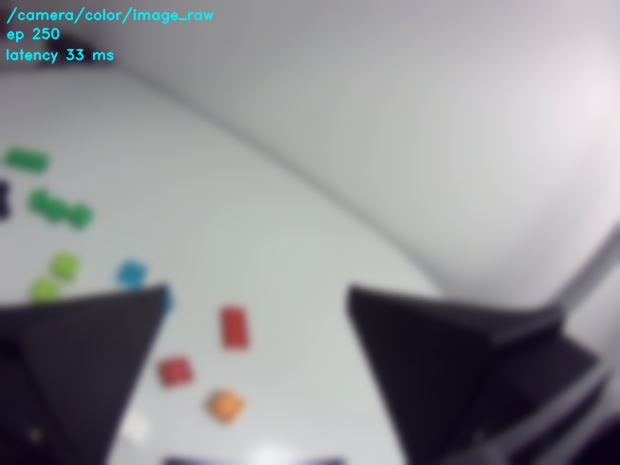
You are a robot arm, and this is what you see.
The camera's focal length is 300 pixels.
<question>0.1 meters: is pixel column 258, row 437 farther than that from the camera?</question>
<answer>yes</answer>
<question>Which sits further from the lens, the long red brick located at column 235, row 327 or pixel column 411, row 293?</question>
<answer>pixel column 411, row 293</answer>
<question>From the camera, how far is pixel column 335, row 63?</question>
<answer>about 0.636 meters</answer>
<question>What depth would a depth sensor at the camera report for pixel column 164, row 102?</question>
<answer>about 0.740 meters</answer>
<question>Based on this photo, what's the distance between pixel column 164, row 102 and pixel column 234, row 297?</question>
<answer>about 0.660 meters</answer>
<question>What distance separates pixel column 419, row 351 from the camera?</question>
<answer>about 0.074 meters</answer>
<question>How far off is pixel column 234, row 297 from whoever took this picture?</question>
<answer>about 0.426 meters</answer>
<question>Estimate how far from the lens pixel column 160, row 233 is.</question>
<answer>about 0.431 meters</answer>
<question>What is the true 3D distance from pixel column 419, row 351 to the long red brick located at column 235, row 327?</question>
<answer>about 0.348 meters</answer>
